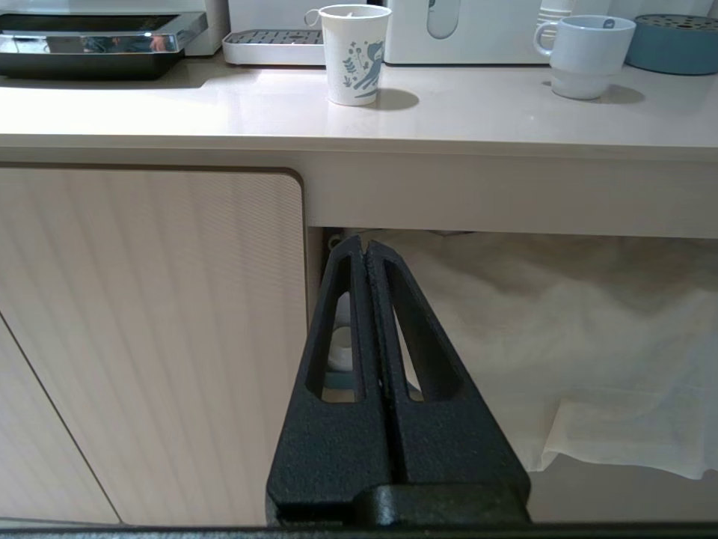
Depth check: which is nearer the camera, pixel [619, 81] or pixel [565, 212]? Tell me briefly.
Pixel [619, 81] and pixel [565, 212] differ in depth, and the closer of them is pixel [565, 212].
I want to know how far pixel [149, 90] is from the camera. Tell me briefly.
The depth of pixel [149, 90] is 564 mm.
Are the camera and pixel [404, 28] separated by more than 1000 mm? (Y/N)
N.
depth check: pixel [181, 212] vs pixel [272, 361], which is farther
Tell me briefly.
Between pixel [181, 212] and pixel [272, 361], the one lying at greater depth is pixel [272, 361].
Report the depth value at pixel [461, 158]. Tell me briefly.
Relative to the camera, pixel [461, 158] sits at a depth of 482 mm.
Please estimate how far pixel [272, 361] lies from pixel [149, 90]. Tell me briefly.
As the crow flies, pixel [272, 361] to pixel [149, 90] is 370 mm.
